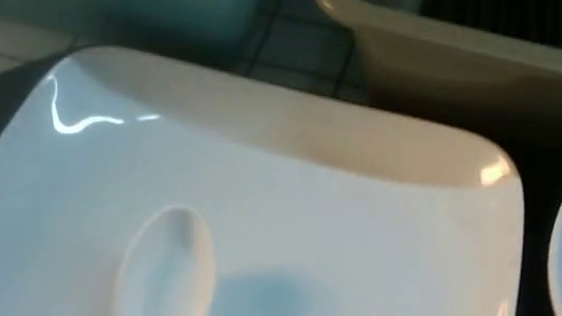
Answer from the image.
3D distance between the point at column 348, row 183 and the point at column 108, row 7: 0.15 metres.
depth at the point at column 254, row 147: 0.47 metres.
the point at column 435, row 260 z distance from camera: 0.43 metres.
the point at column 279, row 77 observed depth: 0.51 metres.
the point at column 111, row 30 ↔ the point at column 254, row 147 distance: 0.10 metres.
